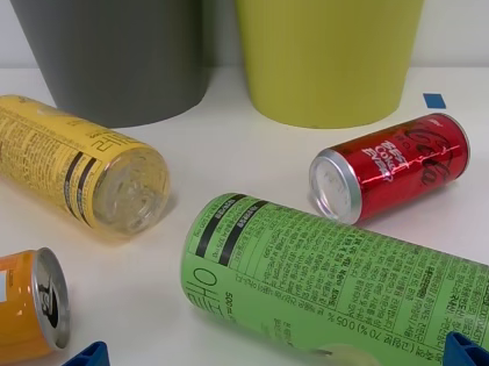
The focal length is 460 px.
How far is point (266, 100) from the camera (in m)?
0.435
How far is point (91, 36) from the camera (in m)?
0.378
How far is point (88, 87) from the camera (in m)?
0.411
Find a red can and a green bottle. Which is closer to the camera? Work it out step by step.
Red can: pixel (360, 179), depth: about 27.7 cm
Green bottle: pixel (389, 311), depth: about 17.7 cm
Comparison: 17.7 < 27.7
Closer to the camera: green bottle
